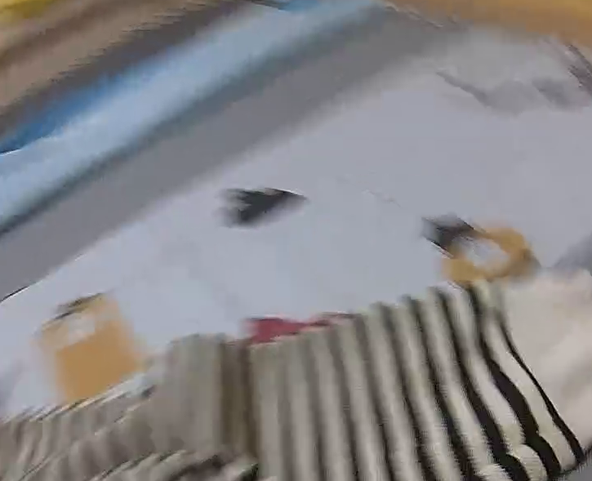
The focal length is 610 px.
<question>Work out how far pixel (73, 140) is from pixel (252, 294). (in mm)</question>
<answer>~461 mm</answer>
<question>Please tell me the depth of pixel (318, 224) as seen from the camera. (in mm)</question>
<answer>~447 mm</answer>
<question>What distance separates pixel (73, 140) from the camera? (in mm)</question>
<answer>~750 mm</answer>
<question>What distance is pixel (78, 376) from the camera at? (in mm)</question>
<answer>~387 mm</answer>
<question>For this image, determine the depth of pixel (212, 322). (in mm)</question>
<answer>~390 mm</answer>
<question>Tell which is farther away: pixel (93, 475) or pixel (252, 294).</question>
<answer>pixel (252, 294)</answer>
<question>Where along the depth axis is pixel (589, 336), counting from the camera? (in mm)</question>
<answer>~290 mm</answer>
